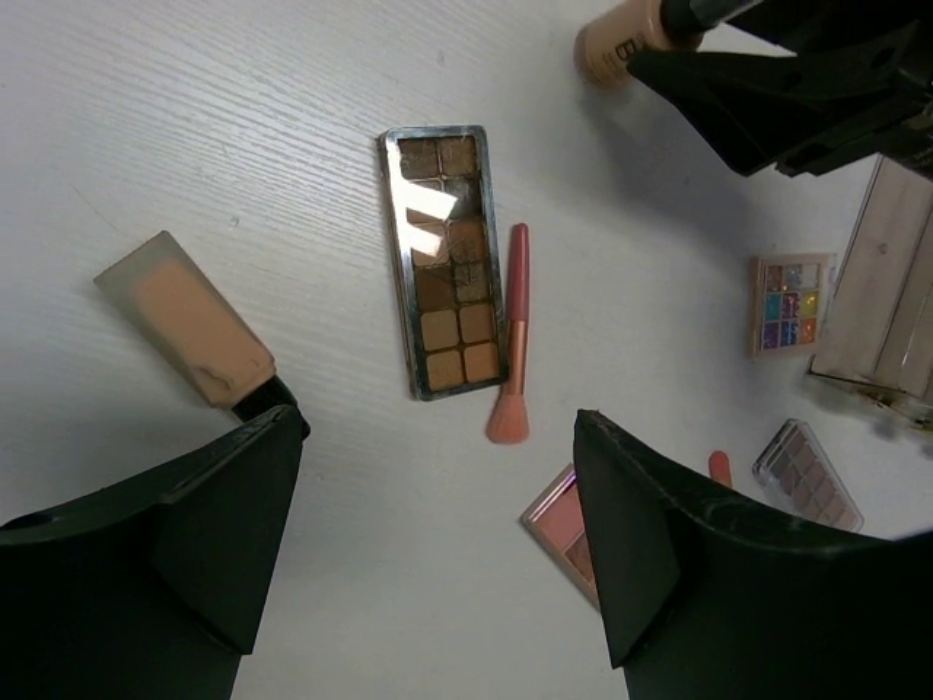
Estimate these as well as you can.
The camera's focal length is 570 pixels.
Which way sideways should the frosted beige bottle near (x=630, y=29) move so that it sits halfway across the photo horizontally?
left
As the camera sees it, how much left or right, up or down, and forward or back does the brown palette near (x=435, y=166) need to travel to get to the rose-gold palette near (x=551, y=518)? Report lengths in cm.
6.6 cm to the right, 18.5 cm down, 5.8 cm forward
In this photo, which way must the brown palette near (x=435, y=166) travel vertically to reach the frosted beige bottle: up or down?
up
